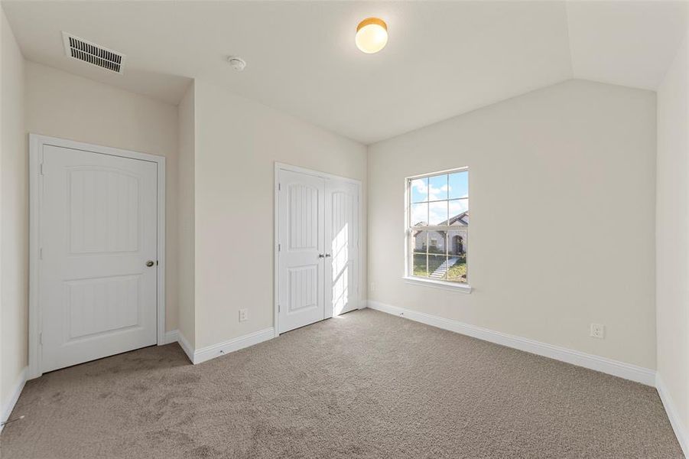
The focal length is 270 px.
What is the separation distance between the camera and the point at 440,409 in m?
1.89

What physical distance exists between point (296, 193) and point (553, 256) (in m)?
2.80

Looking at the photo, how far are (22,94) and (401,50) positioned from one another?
3041mm

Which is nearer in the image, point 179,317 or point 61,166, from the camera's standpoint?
point 61,166

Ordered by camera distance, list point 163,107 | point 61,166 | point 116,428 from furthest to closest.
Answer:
point 163,107 > point 61,166 > point 116,428

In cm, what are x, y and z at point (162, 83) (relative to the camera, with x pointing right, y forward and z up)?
(-174, 261, 139)

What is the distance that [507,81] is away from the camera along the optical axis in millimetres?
2555

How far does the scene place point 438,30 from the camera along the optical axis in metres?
1.92

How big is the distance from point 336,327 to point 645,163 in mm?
3324

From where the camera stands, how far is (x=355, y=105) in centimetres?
308

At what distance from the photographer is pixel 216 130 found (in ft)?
8.80

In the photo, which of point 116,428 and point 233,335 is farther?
point 233,335

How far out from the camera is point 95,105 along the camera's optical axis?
101 inches

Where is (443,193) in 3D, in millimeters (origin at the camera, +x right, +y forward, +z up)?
(1294, 3584, 466)

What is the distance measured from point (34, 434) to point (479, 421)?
2.73 metres

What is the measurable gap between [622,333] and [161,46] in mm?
4365

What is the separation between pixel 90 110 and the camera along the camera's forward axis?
254 centimetres

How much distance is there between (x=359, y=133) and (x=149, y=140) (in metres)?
2.53

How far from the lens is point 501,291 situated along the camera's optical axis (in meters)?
2.96

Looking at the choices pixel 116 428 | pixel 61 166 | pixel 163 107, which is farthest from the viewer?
pixel 163 107

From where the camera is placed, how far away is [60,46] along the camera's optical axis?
2.08 m

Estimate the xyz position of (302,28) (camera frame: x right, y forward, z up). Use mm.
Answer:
(-294, 1911, 1404)

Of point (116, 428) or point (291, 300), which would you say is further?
point (291, 300)
